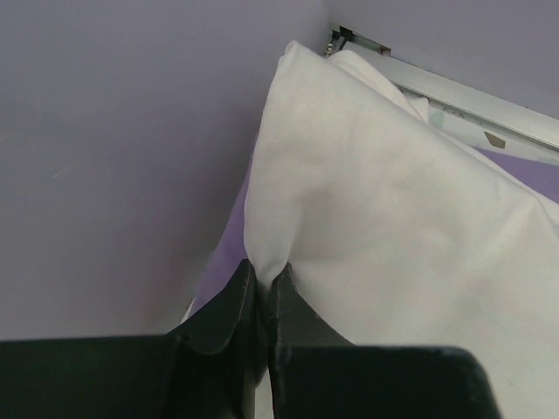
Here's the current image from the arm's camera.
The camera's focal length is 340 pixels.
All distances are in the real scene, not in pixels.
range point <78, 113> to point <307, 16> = 20.9 cm
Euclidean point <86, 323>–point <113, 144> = 12.6 cm
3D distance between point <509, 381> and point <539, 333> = 2.9 cm
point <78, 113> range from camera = 14.7 cm
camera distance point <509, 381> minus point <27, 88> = 4.5 cm
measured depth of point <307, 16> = 27.9 cm
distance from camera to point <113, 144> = 17.1 cm
